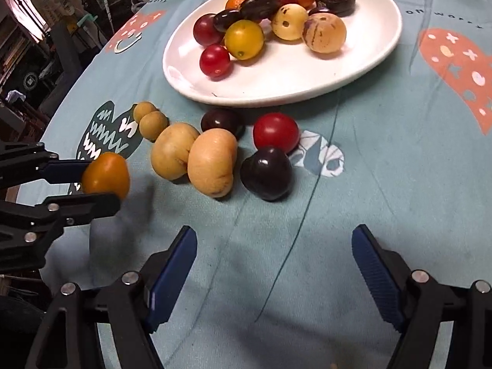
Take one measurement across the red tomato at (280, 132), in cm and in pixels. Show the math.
Physical size ≈ 3.1 cm
Opposite edges: (253, 128), (299, 135)
Apparent size = √((299 - 253)² + (135 - 128)²) = 47 px
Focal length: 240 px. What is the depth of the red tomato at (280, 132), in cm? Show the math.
Depth = focal length · physical size / apparent size = 240 · 3.1 / 47 = 15.8 cm
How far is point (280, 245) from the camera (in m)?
0.14
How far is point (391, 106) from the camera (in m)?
0.17
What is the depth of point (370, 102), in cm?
17.5
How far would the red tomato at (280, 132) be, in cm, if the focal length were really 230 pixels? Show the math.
Depth = focal length · physical size / apparent size = 230 · 3.1 / 47 = 15.2 cm
